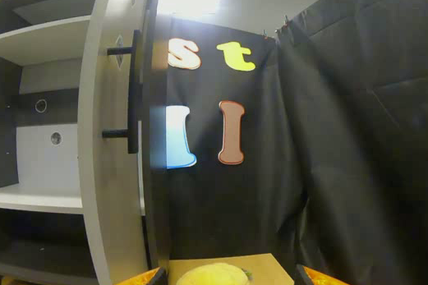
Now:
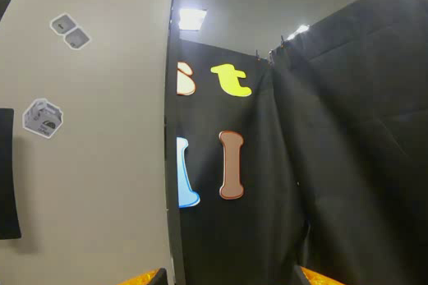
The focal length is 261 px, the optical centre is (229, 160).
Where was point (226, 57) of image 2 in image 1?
[234, 36]
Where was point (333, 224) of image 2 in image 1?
[328, 193]
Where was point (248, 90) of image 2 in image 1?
[252, 65]
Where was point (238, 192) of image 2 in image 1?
[238, 158]
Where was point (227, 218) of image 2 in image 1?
[225, 182]
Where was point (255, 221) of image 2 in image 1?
[255, 187]
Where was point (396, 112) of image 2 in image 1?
[386, 82]
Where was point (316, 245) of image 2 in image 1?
[312, 214]
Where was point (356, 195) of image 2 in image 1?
[349, 165]
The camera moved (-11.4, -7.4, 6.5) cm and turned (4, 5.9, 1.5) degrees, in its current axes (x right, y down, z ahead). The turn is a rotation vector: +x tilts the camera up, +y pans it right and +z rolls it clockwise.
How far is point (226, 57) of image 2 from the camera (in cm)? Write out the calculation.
Match in image 1: (234, 36)
Lens distortion: too large to triangulate
Estimated depth ≈ 120.8 cm
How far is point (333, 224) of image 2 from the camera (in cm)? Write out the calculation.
Match in image 1: (328, 193)
Lens distortion: too large to triangulate
Estimated depth ≈ 94.2 cm
